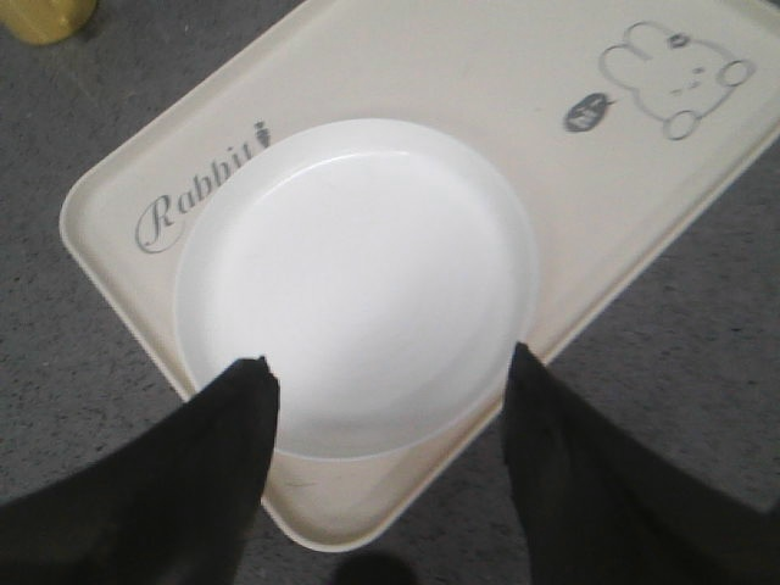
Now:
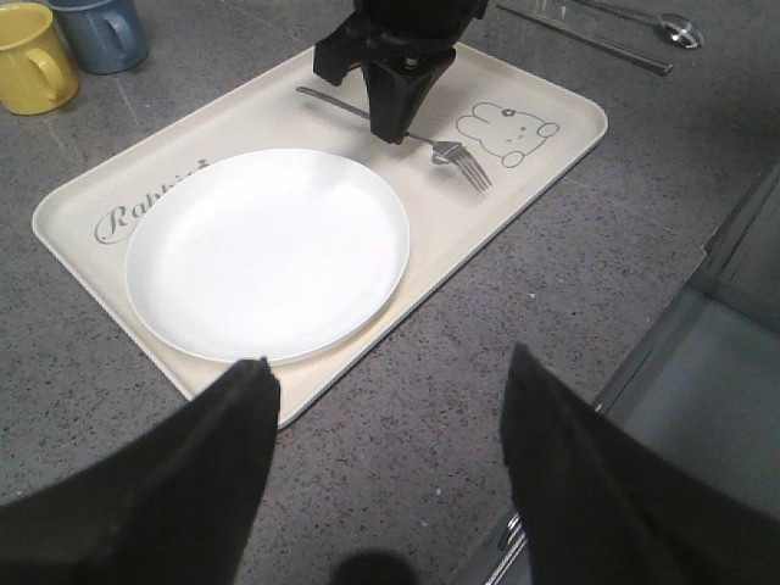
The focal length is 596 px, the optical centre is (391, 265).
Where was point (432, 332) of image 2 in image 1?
hidden
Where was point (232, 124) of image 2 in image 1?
[291, 64]
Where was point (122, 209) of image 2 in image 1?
[166, 199]
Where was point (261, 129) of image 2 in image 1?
[330, 72]
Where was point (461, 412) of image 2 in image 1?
hidden
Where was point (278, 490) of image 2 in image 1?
out of view
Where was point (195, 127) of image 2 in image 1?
[245, 69]
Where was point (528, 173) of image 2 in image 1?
[701, 151]
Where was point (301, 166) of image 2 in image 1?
[386, 143]
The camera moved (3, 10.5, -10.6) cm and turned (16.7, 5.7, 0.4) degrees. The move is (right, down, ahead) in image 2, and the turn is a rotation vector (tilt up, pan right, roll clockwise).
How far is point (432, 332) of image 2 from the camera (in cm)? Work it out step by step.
Same point in image 1: hidden, so can't triangulate
Depth ≈ 36.5 cm
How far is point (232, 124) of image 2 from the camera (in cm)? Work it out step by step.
Same point in image 1: (291, 64)
Lens distortion: small
Corrected for the turn = (291, 64) rotated by (-16.7, -5.7, -0.4) degrees = (235, 244)
Parallax in y = 244 - 124 = 120 px
Pixels from centre = 244 - 265 = -21 px
Depth = (focal length * move down - pixels from centre * move ahead) / parallax = (596 * 10.5 - (-21) * (-10.6)) / 120 = (6258 - 222.6) / 120 = 6035.4 / 120 = 50.3 cm
